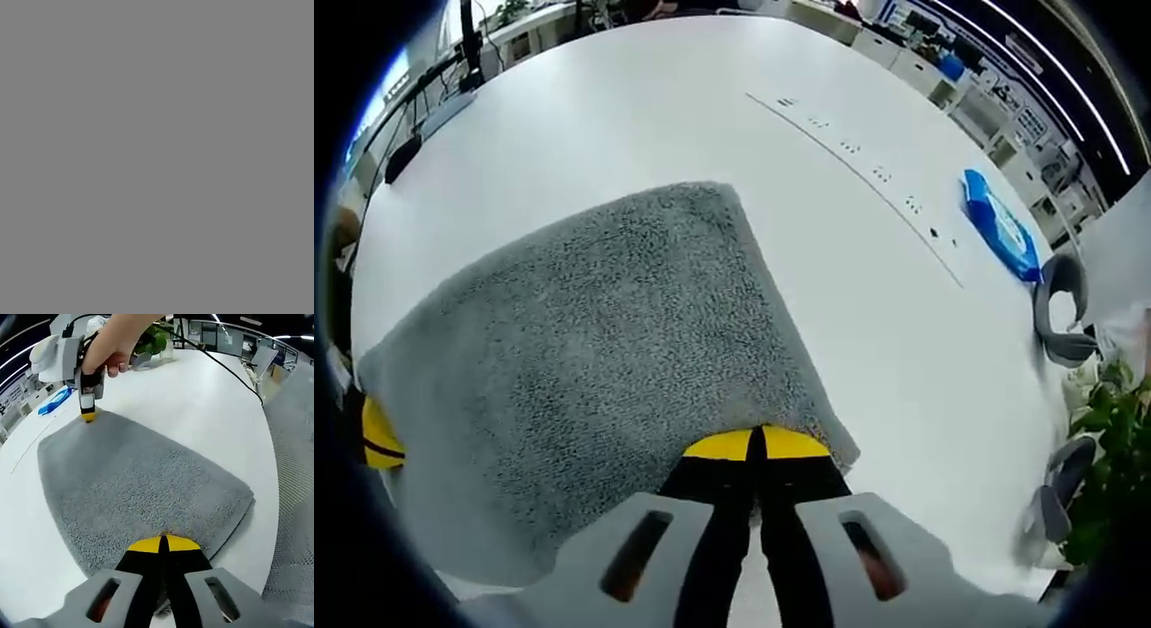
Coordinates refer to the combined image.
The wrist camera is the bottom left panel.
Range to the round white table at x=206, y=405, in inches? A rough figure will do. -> Depth: 10 in.
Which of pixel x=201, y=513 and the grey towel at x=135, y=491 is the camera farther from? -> The grey towel at x=135, y=491 is further.
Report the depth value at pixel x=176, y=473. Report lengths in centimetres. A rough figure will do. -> That's 15 cm.
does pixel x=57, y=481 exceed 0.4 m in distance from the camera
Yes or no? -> no
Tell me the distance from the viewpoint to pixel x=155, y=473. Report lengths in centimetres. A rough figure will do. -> The camera is 15 cm from pixel x=155, y=473.
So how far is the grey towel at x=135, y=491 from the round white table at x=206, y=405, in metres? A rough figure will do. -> roughly 0.23 m
